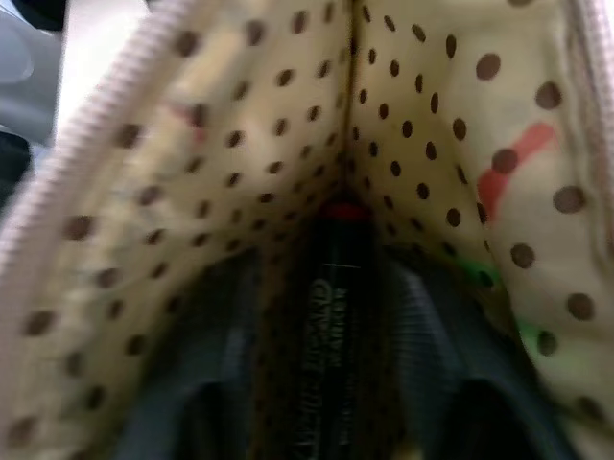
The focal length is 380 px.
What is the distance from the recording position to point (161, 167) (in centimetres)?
6.3

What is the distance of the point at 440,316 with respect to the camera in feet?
0.218

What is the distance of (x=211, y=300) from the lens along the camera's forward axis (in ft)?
0.230

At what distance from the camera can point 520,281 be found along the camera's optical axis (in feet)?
0.210

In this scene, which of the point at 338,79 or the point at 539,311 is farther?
the point at 338,79

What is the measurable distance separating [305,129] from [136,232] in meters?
0.045

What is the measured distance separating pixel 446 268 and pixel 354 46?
5.6 cm

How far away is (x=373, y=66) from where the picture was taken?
0.088 m

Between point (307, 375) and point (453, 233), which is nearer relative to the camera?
point (453, 233)

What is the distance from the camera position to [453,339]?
0.063m

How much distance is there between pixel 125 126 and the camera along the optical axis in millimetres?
57

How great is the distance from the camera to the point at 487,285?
0.072 metres

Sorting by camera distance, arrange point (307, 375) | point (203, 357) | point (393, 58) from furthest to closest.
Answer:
point (307, 375)
point (393, 58)
point (203, 357)

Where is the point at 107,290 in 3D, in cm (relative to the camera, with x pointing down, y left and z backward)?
(1.0, 3.2, -6.2)

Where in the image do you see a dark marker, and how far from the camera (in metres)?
[326,306], 0.109 metres

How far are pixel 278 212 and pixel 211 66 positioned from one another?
0.142 feet

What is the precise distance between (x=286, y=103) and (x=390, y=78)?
0.083ft

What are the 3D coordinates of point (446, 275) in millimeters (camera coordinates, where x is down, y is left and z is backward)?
(9, -30, -77)
